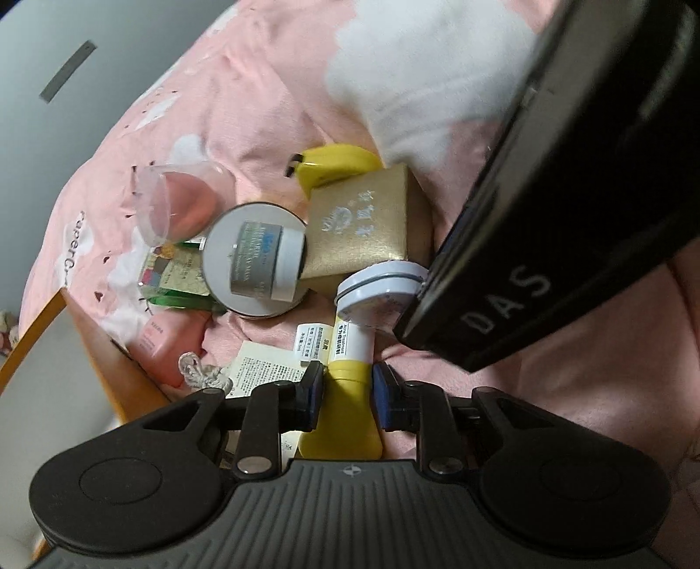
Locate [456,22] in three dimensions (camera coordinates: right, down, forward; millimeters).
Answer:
(49, -126, 108)

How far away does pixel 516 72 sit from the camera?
10.3 centimetres

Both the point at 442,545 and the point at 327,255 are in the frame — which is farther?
the point at 327,255

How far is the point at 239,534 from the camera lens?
41mm

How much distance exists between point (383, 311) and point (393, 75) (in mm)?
112

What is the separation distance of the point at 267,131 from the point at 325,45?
7.2 centimetres

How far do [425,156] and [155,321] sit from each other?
22.3cm

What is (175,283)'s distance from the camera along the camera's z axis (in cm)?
21.0

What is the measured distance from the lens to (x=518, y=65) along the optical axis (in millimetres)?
101

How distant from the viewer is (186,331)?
22.6cm

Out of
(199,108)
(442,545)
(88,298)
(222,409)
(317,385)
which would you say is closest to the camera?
(442,545)

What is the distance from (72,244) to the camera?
1.390 feet

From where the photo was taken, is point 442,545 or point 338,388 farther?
point 338,388

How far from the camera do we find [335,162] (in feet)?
0.541

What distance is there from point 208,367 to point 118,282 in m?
0.164

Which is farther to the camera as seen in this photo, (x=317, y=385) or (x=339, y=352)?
(x=339, y=352)

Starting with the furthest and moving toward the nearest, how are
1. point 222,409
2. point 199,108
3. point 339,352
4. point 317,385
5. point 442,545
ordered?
point 199,108
point 339,352
point 317,385
point 222,409
point 442,545

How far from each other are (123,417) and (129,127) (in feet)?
2.696

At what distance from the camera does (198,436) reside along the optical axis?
2.66 inches

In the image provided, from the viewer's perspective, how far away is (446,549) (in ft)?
0.126

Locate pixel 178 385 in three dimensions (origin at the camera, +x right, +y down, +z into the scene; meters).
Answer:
(-0.132, 0.071, 0.219)

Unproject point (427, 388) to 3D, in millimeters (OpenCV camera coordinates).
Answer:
(25, 32, 103)
